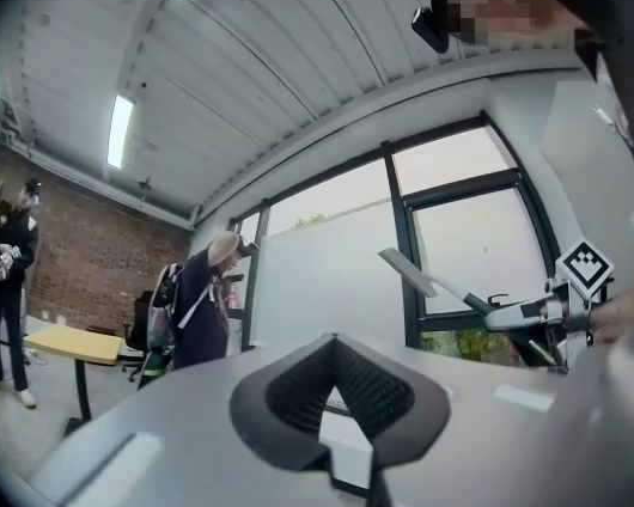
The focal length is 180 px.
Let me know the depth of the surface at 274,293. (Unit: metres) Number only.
1.83
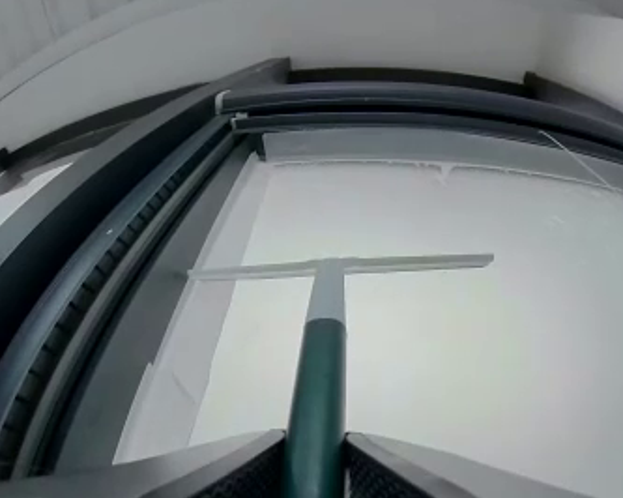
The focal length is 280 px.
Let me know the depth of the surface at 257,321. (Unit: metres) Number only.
0.21
